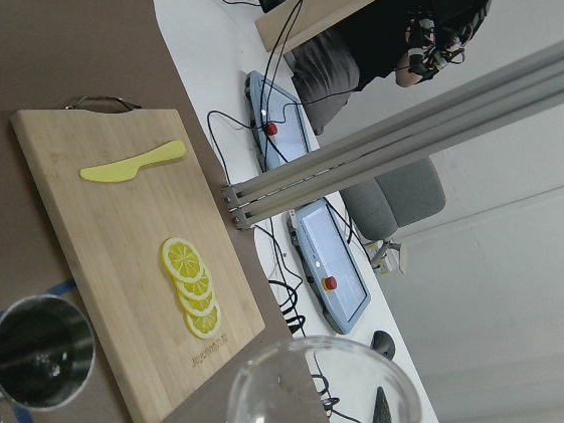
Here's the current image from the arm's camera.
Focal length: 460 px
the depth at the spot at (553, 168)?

87.0 in.

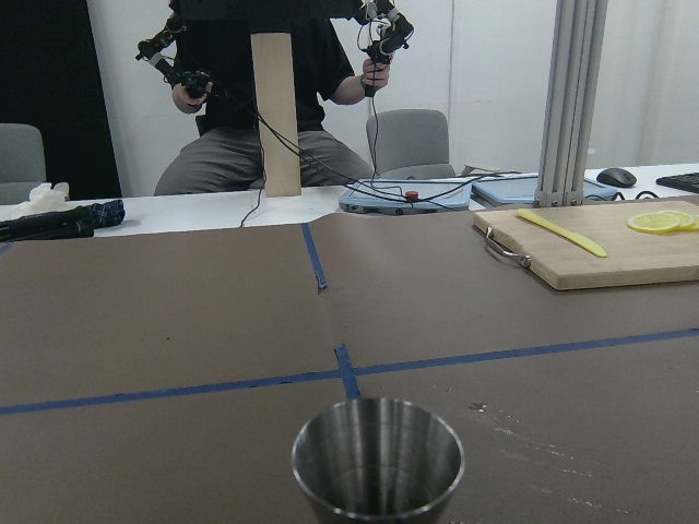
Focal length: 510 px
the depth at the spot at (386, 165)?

87.5 in.

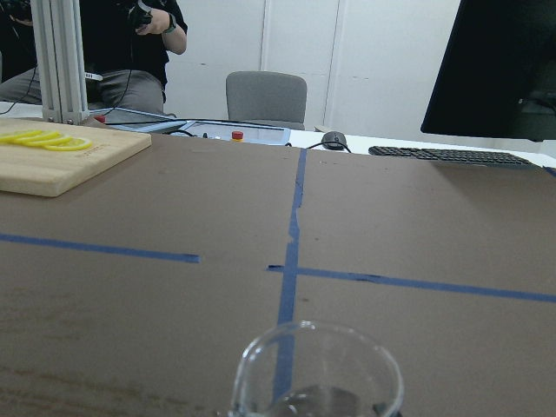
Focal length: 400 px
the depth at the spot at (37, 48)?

24.5 in.

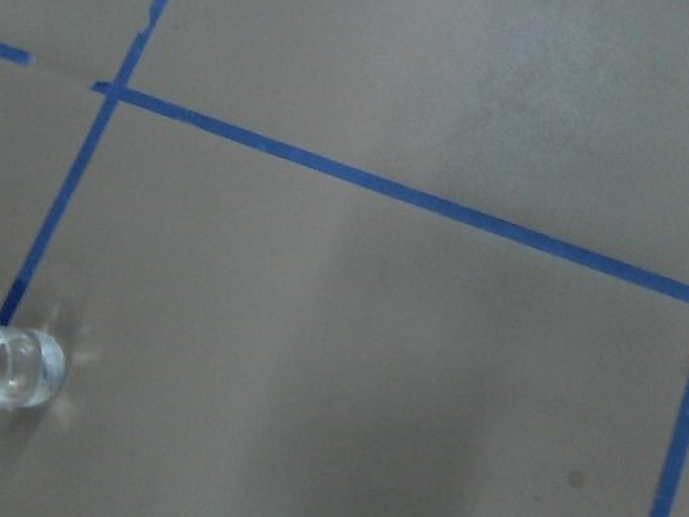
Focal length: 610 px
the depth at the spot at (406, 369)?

14.3 in.

